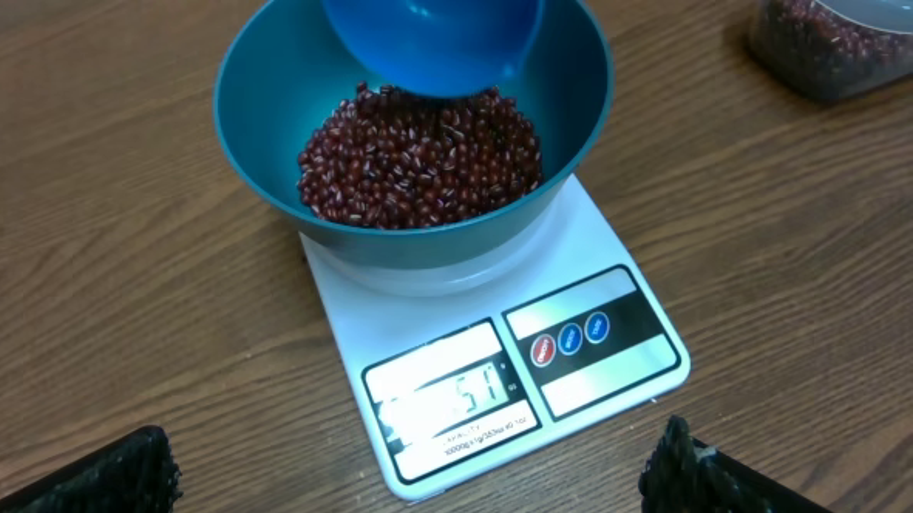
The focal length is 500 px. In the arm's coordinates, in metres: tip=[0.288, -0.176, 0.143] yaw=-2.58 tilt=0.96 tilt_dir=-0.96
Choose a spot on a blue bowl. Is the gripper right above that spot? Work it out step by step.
Blue bowl: pixel (289, 70)
Where the gripper would land: (442, 512)
Gap right in the picture ≈ -0.073 m
Gap up in the picture ≈ 0.199 m
Picture right, in the arm's axes = (cos(yaw), sin(yaw)) = (cos(-2.58), sin(-2.58)) = (-0.846, -0.533)
Picture up, in the arm's axes = (-sin(yaw), cos(yaw)) = (0.533, -0.846)
Move = gap right · picture right + gap up · picture up = -0.073 · (-0.846, -0.533) + 0.199 · (0.533, -0.846) = (0.168, -0.129) m
Target = tip + move = (0.288, -0.176) + (0.168, -0.129) = (0.456, -0.305) m
Distance to move = √(0.168² + (-0.129)²) = 0.212 m
Lined up (within 0.02 m)? 0.212 ≥ 0.02, so no
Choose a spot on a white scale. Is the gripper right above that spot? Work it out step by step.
White scale: pixel (505, 346)
Where the gripper would land: (442, 512)
Gap right in the picture ≈ 0.031 m
Gap up in the picture ≈ 0.070 m
Picture right, in the arm's axes = (cos(yaw), sin(yaw)) = (cos(-2.58), sin(-2.58)) = (-0.846, -0.533)
Picture up, in the arm's axes = (-sin(yaw), cos(yaw)) = (0.533, -0.846)
Move = gap right · picture right + gap up · picture up = 0.031 · (-0.846, -0.533) + 0.070 · (0.533, -0.846) = (0.011, -0.076) m
Target = tip + move = (0.288, -0.176) + (0.011, -0.076) = (0.299, -0.252) m
Distance to move = √(0.011² + (-0.076)²) = 0.077 m
Lined up (within 0.02 m)? 0.077 ≥ 0.02, so no
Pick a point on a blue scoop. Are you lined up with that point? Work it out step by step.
Blue scoop: pixel (447, 47)
Where the gripper would land: (442, 512)
Gap right in the picture ≈ 0.008 m
Gap up in the picture ≈ 0.191 m
Picture right, in the arm's axes = (cos(yaw), sin(yaw)) = (cos(-2.58), sin(-2.58)) = (-0.846, -0.533)
Picture up, in the arm's axes = (-sin(yaw), cos(yaw)) = (0.533, -0.846)
Move = gap right · picture right + gap up · picture up = 0.008 · (-0.846, -0.533) + 0.191 · (0.533, -0.846) = (0.095, -0.166) m
Target = tip + move = (0.288, -0.176) + (0.095, -0.166) = (0.383, -0.342) m
Distance to move = √(0.095² + (-0.166)²) = 0.191 m
Lined up (within 0.02 m)? 0.191 ≥ 0.02, so no
